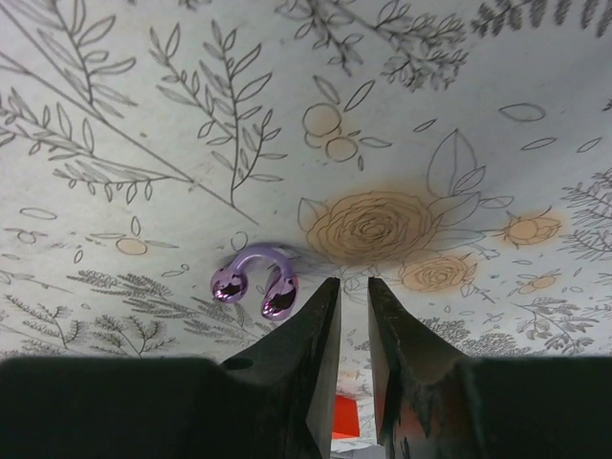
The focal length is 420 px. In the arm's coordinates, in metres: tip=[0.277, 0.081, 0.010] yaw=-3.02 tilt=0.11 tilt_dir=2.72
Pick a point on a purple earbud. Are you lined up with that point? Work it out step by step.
Purple earbud: pixel (229, 279)
Spot straight below the gripper: (351, 268)
Offset right in the picture ≈ -0.042 m
Offset up in the picture ≈ 0.009 m (measured in the arm's xy plane; from this camera angle, the point appears below the landing spot)
Picture right, in the arm's axes = (cos(yaw), sin(yaw)) = (cos(-3.02), sin(-3.02)) = (-0.993, -0.121)
Picture up, in the arm's axes = (-sin(yaw), cos(yaw)) = (0.121, -0.993)
Move = offset right × picture right + offset up × picture up = -0.042 × (-0.993, -0.121) + 0.009 × (0.121, -0.993) = (0.043, -0.004) m
Target = tip + move = (0.277, 0.081) + (0.043, -0.004) = (0.320, 0.077) m
Distance to move = √(0.043² + (-0.004)²) = 0.043 m
Lined up (within 0.02 m)? 0.043 ≥ 0.02, so no
